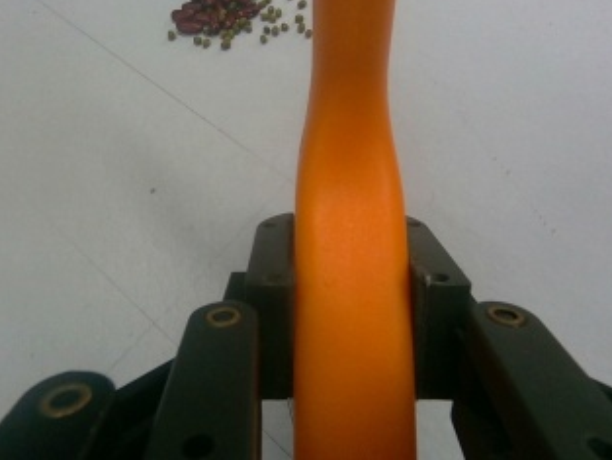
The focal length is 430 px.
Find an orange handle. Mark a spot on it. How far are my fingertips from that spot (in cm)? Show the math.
Where the fingertips would meet: at (334, 249), depth ≈ 11.2 cm
Orange handle: at (354, 347), depth ≈ 7.6 cm
Ahead = object depth − fingertip depth = 7.6 − 11.2 = -3.6 cm
Right of the fingertips ≈ 0.1 cm
Down from the fingertips ≈ 1.5 cm
Total distance = √(ahead² + right² + down²) = √((-3.6)² + 0.1² + 1.5²) = 3.9 cm
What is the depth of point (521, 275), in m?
0.190
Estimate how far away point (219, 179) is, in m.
0.217
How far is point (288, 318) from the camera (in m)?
0.078
